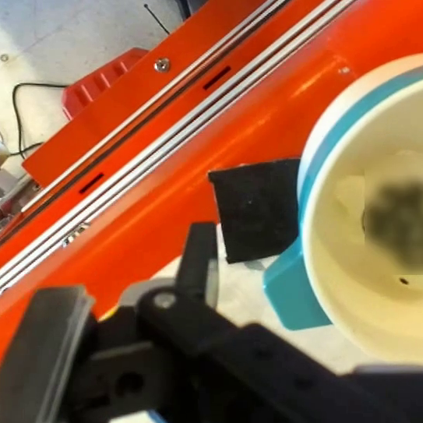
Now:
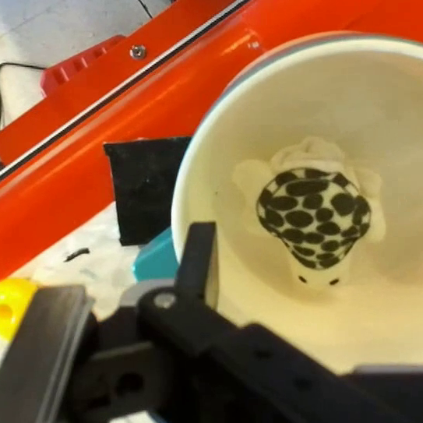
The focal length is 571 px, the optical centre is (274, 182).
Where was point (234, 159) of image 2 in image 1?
[338, 178]
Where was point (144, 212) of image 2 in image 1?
[248, 231]
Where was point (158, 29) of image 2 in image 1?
[181, 42]
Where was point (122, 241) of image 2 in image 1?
[228, 260]
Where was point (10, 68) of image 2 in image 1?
[26, 88]
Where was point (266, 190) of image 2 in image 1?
[369, 203]
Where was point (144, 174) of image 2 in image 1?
[245, 197]
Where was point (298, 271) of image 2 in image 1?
[400, 274]
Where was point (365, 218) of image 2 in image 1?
out of view
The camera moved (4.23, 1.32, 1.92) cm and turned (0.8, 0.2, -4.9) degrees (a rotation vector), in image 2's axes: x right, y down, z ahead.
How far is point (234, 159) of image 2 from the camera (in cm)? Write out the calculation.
Same point in image 1: (338, 178)
Lens distortion: small
With the camera's turn undone = (338, 178) rotated by (-0.8, -0.2, 4.9) degrees = (336, 191)
Parallax in x = 336 − 234 = 102 px
Pixels from centre = 336 − 274 = 62 px
Depth = (focal length × move right − pixels from centre × move ahead) / parallax = (571 × 4.23 − 62 × 1.92) / 102 = (2415.33 − 119.04) / 102 = 2296.29 / 102 = 22.5 cm
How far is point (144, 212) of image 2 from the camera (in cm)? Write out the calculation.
Same point in image 1: (248, 231)
Lens distortion: small
With the camera's turn undone = (248, 231) rotated by (-0.8, -0.2, 4.9) degrees = (242, 237)
Parallax in x = 242 − 144 = 98 px
Pixels from centre = 242 − 274 = -32 px
Depth = (focal length × move right − pixels from centre × move ahead) / parallax = (571 × 4.23 − (-32) × 1.92) / 98 = (2415.33 − (-61.44)) / 98 = 2476.77 / 98 = 25.3 cm
